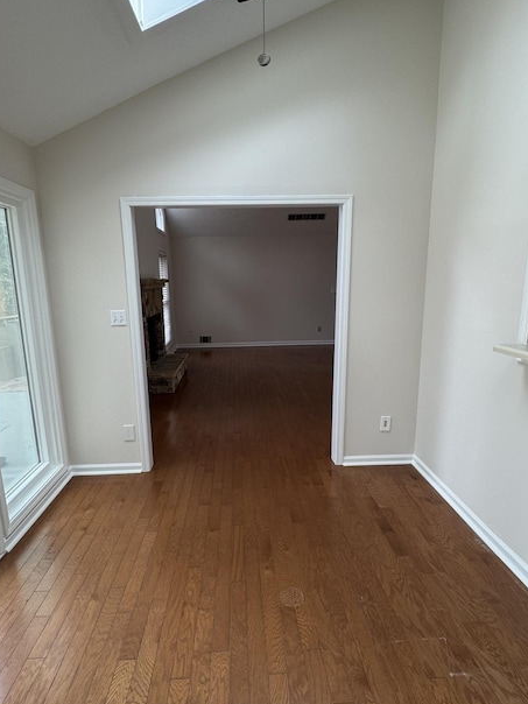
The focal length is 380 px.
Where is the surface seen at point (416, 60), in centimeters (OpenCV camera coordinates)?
(103, -199, 271)

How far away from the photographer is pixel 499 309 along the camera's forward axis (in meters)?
2.18

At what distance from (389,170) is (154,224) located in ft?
14.6

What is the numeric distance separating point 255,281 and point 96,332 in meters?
5.74

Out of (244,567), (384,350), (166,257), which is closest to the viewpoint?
(244,567)

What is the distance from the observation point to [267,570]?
2.03 metres

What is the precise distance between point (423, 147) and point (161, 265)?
5151mm

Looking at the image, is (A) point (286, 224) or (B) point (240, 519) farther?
(A) point (286, 224)

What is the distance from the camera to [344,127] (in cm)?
274

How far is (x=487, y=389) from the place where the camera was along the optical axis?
229cm

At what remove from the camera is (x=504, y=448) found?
216 centimetres

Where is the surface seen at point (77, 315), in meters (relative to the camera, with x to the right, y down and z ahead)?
(-1.41, -0.27, 2.84)

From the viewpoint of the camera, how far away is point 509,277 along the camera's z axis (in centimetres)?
209

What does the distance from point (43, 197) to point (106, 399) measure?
152 cm

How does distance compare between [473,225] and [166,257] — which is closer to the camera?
[473,225]

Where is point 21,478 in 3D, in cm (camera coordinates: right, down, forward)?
(-172, 90, 263)

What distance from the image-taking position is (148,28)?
2.04 meters

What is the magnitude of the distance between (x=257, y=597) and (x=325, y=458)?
1.61 meters

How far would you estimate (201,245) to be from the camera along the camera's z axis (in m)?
8.18

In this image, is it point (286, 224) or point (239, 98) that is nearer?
point (239, 98)

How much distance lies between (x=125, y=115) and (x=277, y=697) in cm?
329

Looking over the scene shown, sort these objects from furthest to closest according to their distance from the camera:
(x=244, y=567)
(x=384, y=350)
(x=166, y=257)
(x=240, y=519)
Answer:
(x=166, y=257)
(x=384, y=350)
(x=240, y=519)
(x=244, y=567)

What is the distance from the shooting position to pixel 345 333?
3.00 meters
